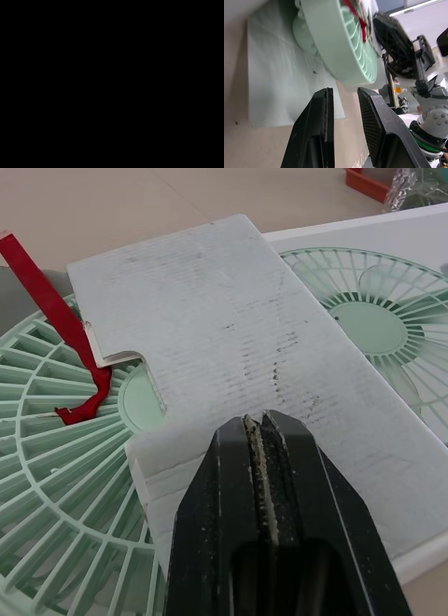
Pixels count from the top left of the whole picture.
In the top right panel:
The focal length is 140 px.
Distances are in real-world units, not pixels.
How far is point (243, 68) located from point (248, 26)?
32 mm

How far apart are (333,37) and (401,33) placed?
121 mm

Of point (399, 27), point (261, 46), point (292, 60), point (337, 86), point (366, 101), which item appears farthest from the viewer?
point (337, 86)

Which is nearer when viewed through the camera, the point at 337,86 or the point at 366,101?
the point at 366,101

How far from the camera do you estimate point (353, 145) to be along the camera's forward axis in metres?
0.243

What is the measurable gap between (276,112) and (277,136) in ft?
0.061

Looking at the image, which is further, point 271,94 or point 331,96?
point 271,94

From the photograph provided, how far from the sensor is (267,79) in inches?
4.17

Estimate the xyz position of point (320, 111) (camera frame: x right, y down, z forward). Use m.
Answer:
(-0.008, 0.014, 0.067)

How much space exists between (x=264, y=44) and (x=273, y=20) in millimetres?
27

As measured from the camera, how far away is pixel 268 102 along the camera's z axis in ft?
0.338

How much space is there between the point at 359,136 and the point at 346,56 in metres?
0.230

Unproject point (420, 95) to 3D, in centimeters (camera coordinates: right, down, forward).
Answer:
(14.1, 2.0, 22.7)

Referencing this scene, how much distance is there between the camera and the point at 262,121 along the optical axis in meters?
0.097

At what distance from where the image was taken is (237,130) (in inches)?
3.28

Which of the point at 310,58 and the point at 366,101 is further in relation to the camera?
the point at 310,58

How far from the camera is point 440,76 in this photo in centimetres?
19.9

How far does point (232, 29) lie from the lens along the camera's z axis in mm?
90

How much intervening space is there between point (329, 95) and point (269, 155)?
66mm

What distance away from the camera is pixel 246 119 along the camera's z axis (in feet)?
0.291

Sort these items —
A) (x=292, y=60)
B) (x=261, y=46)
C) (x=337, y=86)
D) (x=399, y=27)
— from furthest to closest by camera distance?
(x=337, y=86), (x=399, y=27), (x=292, y=60), (x=261, y=46)

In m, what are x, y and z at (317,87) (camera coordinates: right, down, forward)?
(-0.022, 0.004, 0.170)

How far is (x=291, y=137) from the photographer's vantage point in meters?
0.061
